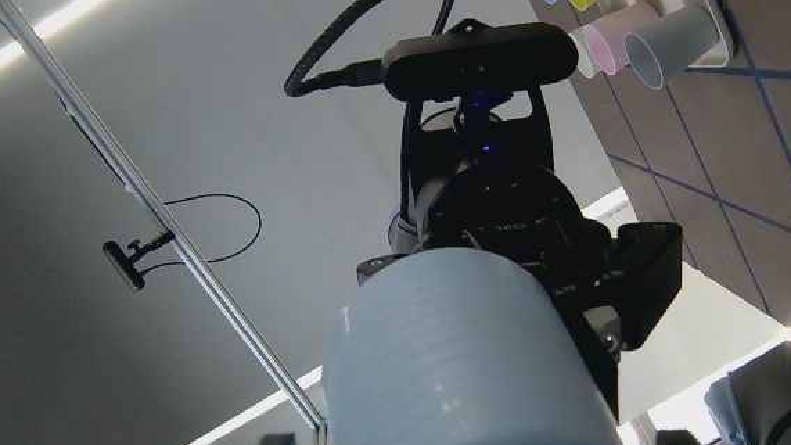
Prompt: Edge to edge, how wide is the IKEA cup at x=661, y=47?
a) 12.8 cm
b) 26.2 cm
c) 53.7 cm
d) 6.2 cm
Response: d) 6.2 cm

